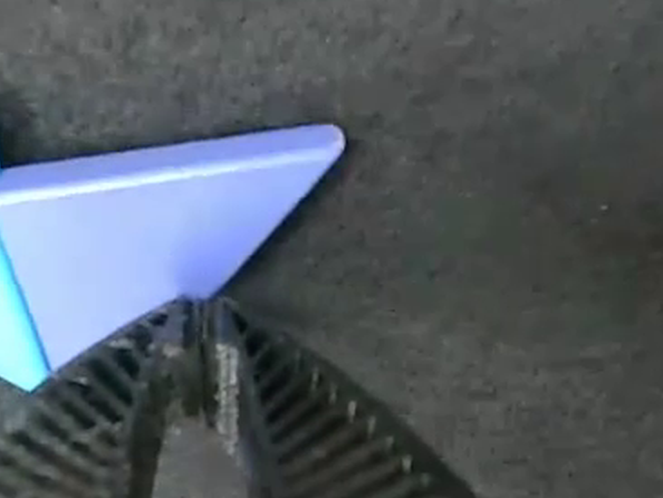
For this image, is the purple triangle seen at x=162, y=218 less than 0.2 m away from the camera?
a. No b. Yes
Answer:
b
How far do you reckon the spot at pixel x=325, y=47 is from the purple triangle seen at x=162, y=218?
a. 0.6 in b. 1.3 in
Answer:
b
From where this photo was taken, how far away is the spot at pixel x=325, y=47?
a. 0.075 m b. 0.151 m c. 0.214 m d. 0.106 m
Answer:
d
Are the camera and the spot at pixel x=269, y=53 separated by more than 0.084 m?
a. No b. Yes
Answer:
b
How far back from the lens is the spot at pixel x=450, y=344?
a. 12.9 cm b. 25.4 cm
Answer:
a
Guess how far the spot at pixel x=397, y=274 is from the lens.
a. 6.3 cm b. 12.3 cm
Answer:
b
